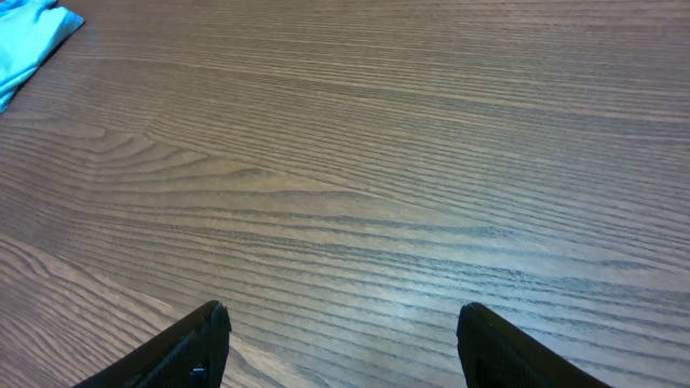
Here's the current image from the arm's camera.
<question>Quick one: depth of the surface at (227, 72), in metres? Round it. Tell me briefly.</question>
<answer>I'd estimate 0.34 m.</answer>
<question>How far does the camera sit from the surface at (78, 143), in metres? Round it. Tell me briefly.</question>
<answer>0.35 m from the camera.</answer>
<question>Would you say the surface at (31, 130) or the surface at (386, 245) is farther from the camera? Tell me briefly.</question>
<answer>I'd go with the surface at (31, 130).</answer>
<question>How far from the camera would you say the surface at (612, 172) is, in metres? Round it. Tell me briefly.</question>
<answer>Roughly 0.22 m from the viewpoint.</answer>
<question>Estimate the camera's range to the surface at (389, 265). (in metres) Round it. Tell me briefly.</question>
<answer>About 0.23 m from the camera.</answer>
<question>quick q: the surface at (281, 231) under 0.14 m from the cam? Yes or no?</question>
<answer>No.</answer>
